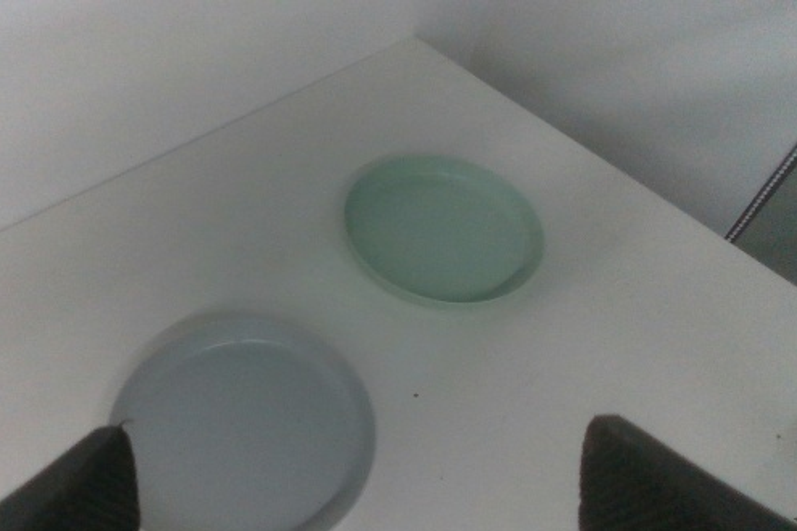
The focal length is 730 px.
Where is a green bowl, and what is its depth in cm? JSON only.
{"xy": [443, 226], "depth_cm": 68.8}
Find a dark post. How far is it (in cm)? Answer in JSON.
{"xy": [792, 153], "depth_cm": 77.6}
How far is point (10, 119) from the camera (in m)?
0.576
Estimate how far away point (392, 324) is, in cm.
61.2
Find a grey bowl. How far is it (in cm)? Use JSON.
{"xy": [245, 435], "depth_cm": 52.7}
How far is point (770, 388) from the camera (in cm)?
60.5
